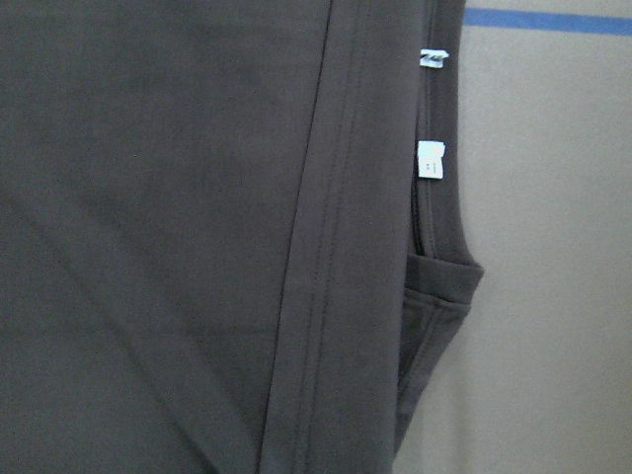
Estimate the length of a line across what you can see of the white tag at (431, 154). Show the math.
Physical span ≈ 1.8 cm
Edge pixels: (431, 141), (431, 177)
Apparent span = 177 - 141 = 36 px
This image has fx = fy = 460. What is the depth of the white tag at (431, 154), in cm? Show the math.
Depth = focal length * physical span / apparent span = 460 * 1.8 / 36 = 23.0 cm
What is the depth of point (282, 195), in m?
0.222
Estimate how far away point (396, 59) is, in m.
0.229
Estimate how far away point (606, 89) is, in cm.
23.0
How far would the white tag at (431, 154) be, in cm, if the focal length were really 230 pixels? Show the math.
Depth = focal length * physical span / apparent span = 230 * 1.8 / 36 = 11.5 cm
